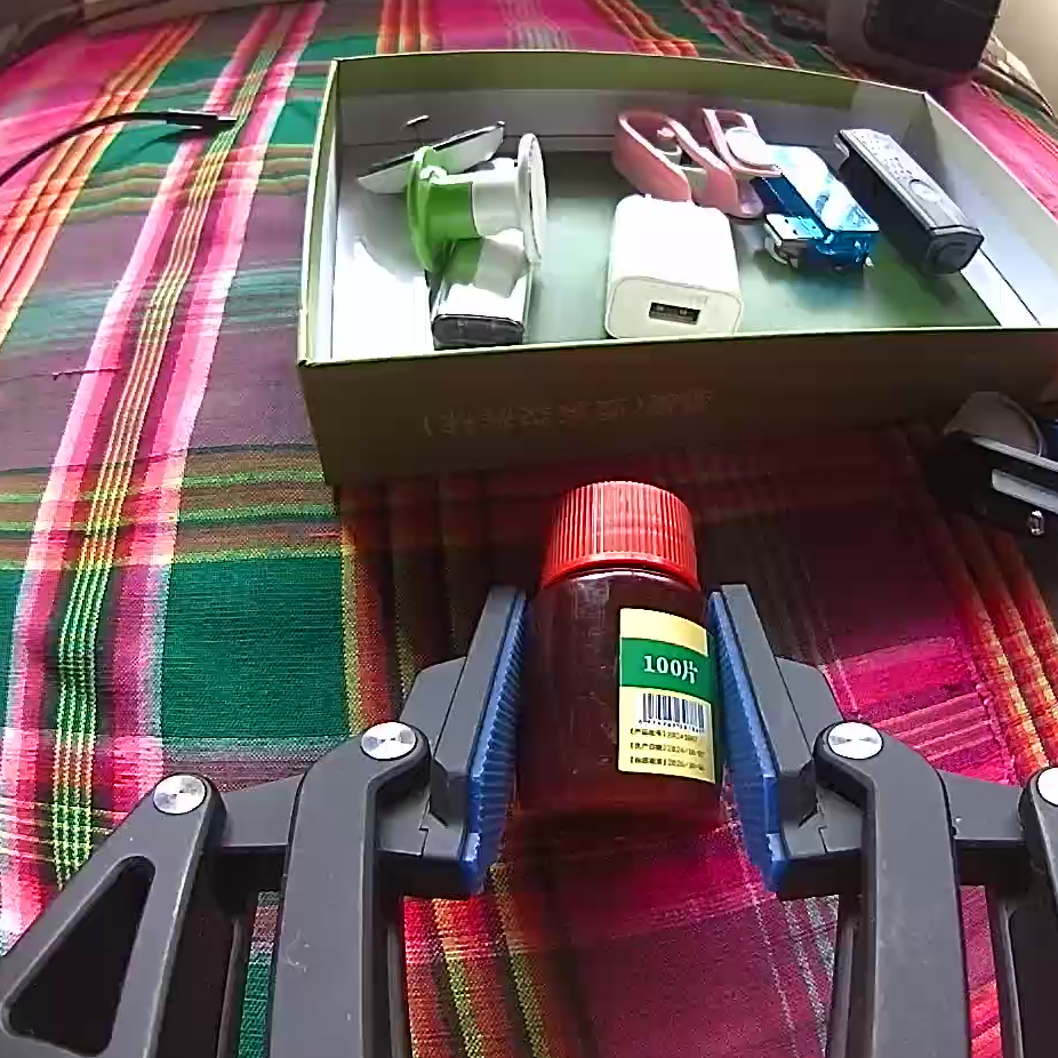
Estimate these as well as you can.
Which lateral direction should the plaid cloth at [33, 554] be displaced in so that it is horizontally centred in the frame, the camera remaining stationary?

Right.

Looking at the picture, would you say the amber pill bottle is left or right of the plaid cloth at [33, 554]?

Right.

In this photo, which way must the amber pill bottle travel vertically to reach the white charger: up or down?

Up.

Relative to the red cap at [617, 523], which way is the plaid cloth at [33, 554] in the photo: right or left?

Left.

